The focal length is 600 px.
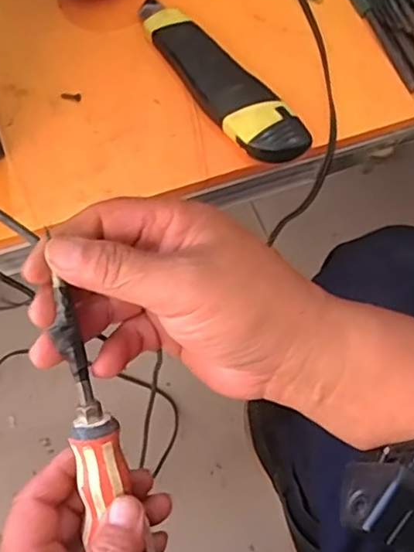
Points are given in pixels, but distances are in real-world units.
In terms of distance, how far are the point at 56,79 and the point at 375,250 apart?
0.855 feet

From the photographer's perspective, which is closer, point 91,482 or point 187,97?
point 91,482

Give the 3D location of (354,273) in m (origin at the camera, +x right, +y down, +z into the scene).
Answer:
(0.114, -0.001, 0.474)

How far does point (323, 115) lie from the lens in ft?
1.319

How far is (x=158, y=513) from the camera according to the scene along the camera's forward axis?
0.999 ft

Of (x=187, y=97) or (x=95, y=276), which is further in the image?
(x=187, y=97)

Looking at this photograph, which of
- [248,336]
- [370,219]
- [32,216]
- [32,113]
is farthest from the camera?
[370,219]

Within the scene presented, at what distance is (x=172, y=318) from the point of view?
250mm

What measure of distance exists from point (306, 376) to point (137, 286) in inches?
3.34

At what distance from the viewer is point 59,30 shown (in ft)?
1.377

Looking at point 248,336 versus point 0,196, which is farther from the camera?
point 0,196

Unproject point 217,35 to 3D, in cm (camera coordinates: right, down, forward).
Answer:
(0.6, -16.4, 42.5)

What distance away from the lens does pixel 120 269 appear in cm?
24.7

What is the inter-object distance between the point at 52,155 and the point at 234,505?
580 millimetres

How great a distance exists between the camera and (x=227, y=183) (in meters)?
0.383

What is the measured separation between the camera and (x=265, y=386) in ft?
0.902

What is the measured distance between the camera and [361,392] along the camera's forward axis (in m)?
0.262

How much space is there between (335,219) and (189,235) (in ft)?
2.308

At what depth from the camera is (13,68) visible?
1.321ft

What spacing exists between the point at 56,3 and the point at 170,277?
0.942 ft

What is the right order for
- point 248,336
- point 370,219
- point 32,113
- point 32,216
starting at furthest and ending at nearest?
point 370,219 → point 32,113 → point 32,216 → point 248,336

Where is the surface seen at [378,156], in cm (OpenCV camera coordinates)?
(11.3, -7.9, 41.5)

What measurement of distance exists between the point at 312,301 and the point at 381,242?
0.221 m
